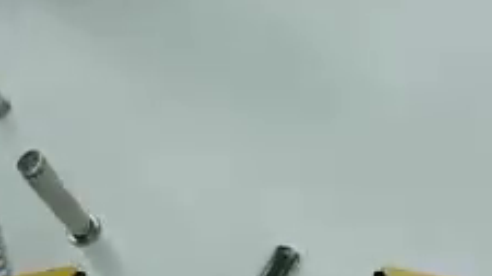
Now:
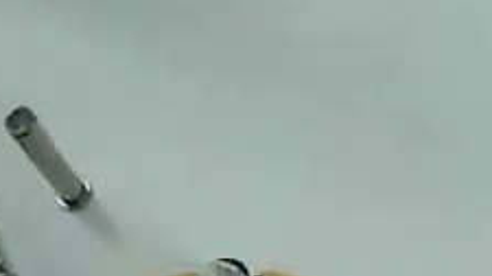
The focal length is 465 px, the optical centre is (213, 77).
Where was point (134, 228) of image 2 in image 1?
[133, 269]
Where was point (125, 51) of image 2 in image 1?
[148, 96]
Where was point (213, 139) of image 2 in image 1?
[218, 190]
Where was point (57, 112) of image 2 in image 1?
[78, 150]
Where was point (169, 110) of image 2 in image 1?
[181, 158]
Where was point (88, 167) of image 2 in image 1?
[99, 206]
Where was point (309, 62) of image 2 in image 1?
[323, 120]
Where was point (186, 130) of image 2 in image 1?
[195, 179]
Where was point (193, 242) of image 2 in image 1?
out of view
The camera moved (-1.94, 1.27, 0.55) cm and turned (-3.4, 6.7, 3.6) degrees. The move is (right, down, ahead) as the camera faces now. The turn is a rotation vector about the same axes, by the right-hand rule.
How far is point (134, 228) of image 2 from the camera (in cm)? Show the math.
Same point in image 1: (133, 269)
Lens distortion: too large to triangulate
Estimated depth ≈ 18.2 cm
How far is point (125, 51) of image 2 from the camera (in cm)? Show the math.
Same point in image 1: (148, 96)
Lens distortion: small
Corrected for the turn = (148, 96) rotated by (3.4, -6.7, -3.6) degrees = (92, 74)
Parallax in x = 92 - 125 = -33 px
Pixels from centre = 92 - 213 = -121 px
Depth = (focal length × move right - pixels from centre × move ahead) / parallax = (465 × (-1.94) - (-121) × 0.55) / (-33) = (-902.1 - (-66.55)) / (-33) = -835.55 / (-33) = 25.3 cm
